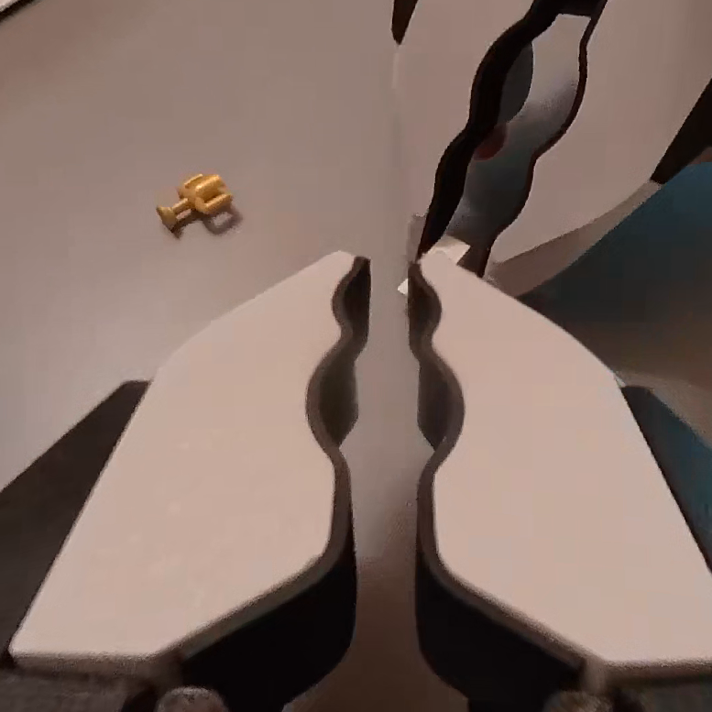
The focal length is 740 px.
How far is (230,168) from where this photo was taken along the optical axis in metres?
0.22

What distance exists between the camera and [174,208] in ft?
0.68

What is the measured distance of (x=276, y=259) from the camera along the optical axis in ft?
0.67

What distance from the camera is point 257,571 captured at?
72 mm

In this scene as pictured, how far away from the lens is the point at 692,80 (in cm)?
14.2

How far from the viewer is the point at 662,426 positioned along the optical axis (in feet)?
0.29

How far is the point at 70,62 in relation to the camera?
0.25m

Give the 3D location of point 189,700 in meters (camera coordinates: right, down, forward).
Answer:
(-0.013, 0.027, 0.061)

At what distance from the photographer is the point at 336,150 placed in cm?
22.5

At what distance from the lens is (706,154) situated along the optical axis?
0.19 meters

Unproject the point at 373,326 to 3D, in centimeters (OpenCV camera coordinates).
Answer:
(0.5, -0.9, 19.4)
